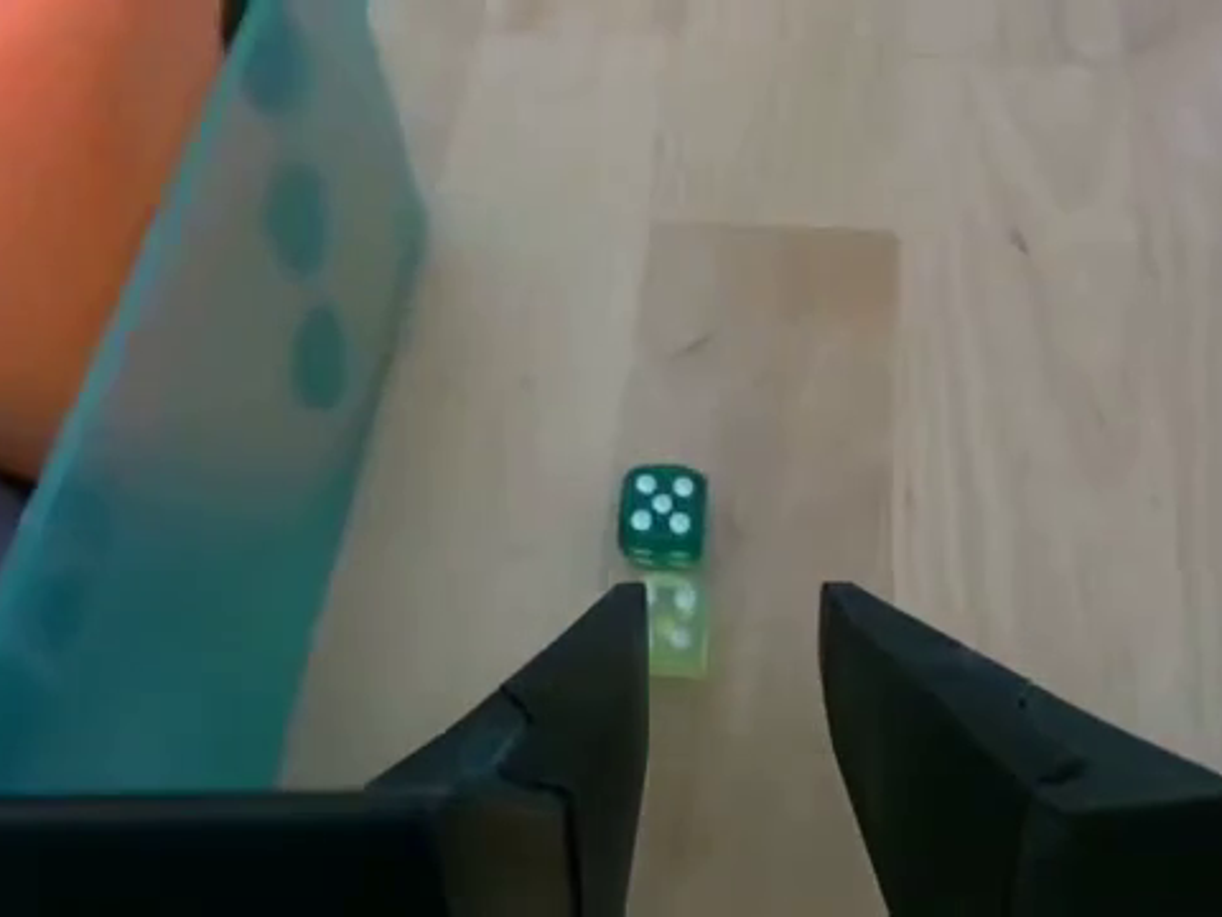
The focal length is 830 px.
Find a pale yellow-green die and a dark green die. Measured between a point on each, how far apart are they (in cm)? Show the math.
Pale yellow-green die: pixel (675, 627), depth ≈ 12.8 cm
Dark green die: pixel (663, 513), depth ≈ 12.8 cm
Gap across the image ≈ 1.8 cm
Depth gap = 12.8 − 12.8 = 0.0 cm
Straight-line distance = √(gap across the image² + depth gap²) = √(1.8² + 0.0²) = 1.8 cm
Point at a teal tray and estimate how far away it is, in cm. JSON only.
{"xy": [220, 513], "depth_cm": 10.3}
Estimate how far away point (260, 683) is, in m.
0.118
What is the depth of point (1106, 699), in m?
0.120
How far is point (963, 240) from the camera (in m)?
0.149
